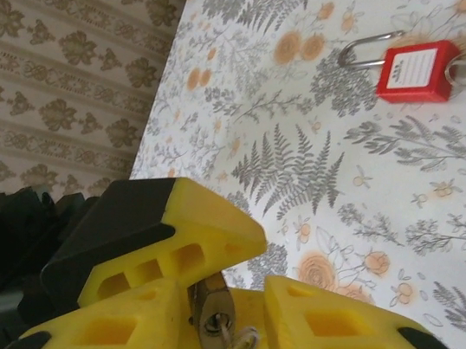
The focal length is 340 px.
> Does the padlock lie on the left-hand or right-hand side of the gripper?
right
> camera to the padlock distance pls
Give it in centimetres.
23.8
